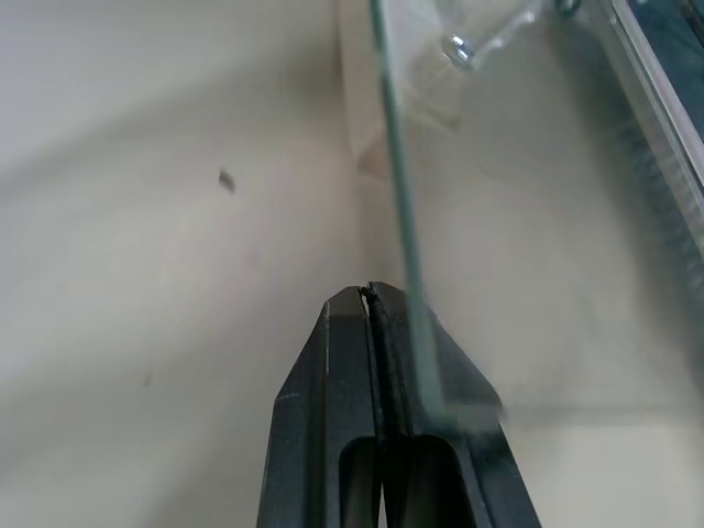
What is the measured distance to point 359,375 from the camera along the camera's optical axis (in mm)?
65

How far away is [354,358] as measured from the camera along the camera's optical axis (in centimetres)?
6.8

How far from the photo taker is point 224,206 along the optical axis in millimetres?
116

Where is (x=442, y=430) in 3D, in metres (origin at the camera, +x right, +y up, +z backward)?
(0.013, -0.022, -0.058)

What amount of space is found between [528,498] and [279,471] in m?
0.032

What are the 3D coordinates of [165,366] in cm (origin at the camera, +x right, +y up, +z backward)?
(-4.1, -2.3, -9.7)

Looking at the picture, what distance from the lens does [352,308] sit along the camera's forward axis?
3.13 inches

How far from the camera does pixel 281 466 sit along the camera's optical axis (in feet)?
0.185

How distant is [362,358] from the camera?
68mm

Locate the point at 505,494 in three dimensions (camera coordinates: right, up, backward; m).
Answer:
(0.020, -0.030, -0.055)

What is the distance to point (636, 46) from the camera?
14.9cm

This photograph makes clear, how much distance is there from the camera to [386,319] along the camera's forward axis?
0.074 meters

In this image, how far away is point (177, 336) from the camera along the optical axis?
0.100 m
